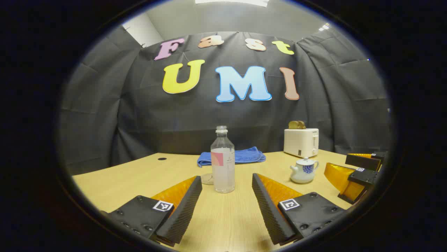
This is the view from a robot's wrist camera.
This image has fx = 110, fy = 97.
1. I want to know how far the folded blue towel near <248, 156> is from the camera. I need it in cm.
Maybe 57.4 cm.
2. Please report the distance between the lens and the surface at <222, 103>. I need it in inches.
Close to 28.1 in.
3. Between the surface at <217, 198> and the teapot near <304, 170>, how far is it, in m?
I'd say 0.264 m.
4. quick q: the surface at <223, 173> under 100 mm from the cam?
No.
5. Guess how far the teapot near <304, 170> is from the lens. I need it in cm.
24.1 cm.
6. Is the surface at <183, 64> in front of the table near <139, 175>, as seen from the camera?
No.
